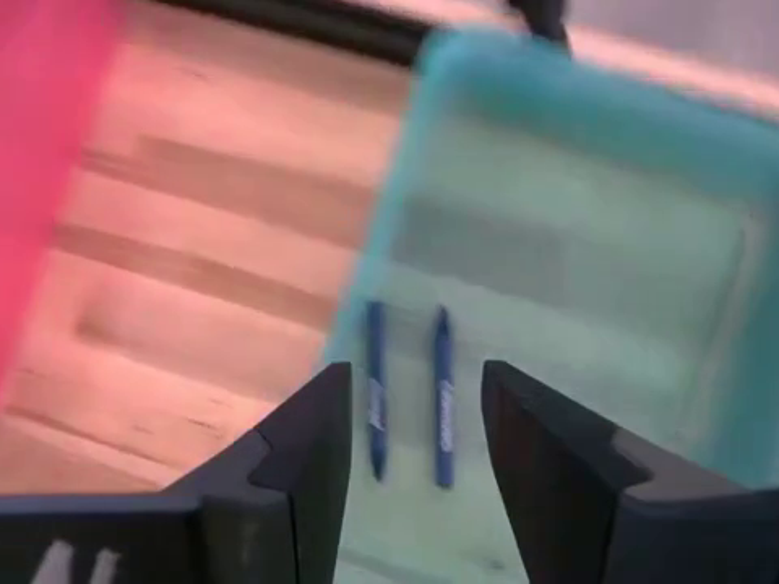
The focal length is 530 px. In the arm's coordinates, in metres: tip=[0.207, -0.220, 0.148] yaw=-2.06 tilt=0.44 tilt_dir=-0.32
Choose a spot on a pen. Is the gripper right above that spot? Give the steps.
Pen: pixel (445, 349)
Going straight down, the gripper lands at: (420, 351)
Error right in the picture ~ 0.013 m
Error up in the picture ~ 0.001 m
Picture right, in the arm's axes = (cos(yaw), sin(yaw)) = (cos(-2.06), sin(-2.06)) = (-0.470, -0.883)
Picture up, in the arm's axes = (-sin(yaw), cos(yaw)) = (0.883, -0.470)
Move = error right * picture right + error up * picture up = 0.013 * (-0.470, -0.883) + 0.001 * (0.883, -0.470) = (-0.005, -0.012) m
Target = tip + move = (0.207, -0.220) + (-0.005, -0.012) = (0.202, -0.232) m
Distance to move = sqrt((-0.005)**2 + (-0.012)**2) = 0.013 m
Lined up (within 0.02 m)? 0.013 < 0.02, so yes
